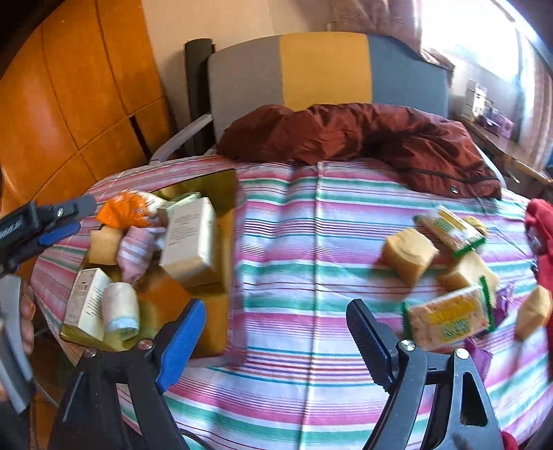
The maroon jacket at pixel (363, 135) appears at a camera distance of 0.348m.
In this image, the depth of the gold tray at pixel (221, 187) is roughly 0.333m.
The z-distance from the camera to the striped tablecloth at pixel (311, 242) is 0.263m.
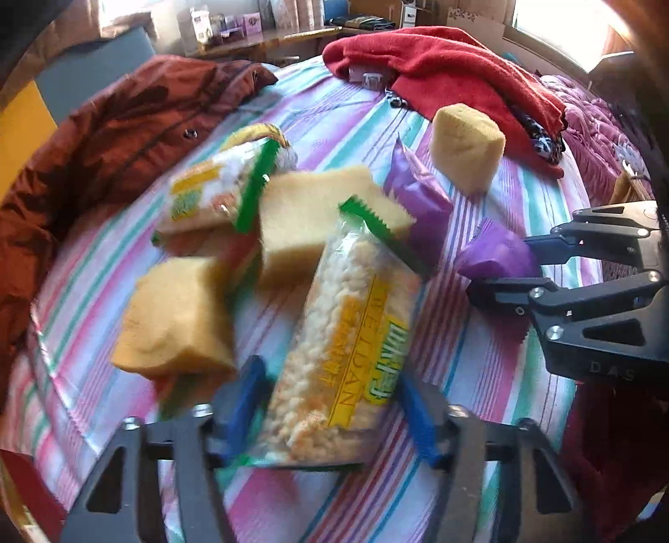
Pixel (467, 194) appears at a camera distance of 0.171m.
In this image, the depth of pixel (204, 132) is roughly 0.219m.
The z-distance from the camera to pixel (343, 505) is 0.090m.
